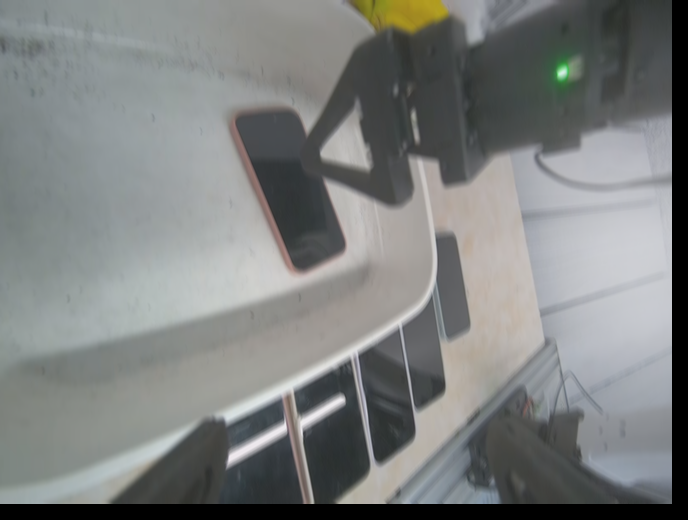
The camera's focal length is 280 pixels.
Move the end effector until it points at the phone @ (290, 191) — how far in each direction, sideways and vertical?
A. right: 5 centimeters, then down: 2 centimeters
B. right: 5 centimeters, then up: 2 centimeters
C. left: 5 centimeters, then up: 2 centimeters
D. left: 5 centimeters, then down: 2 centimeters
C
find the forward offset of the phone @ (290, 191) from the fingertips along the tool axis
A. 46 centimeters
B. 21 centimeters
B
